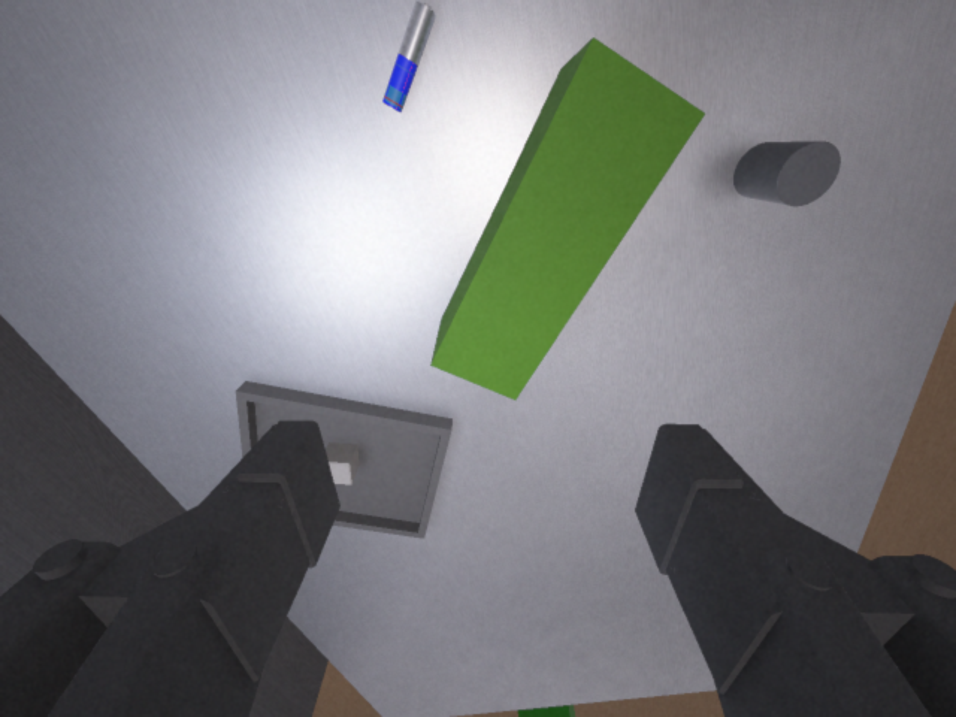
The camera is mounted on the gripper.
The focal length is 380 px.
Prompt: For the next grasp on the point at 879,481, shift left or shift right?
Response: Right

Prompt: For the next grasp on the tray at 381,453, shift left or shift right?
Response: Left

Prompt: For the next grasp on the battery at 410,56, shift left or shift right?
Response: Left

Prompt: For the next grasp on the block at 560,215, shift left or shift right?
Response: Right

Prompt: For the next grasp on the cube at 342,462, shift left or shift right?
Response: Left

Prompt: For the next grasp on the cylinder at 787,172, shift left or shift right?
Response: Right

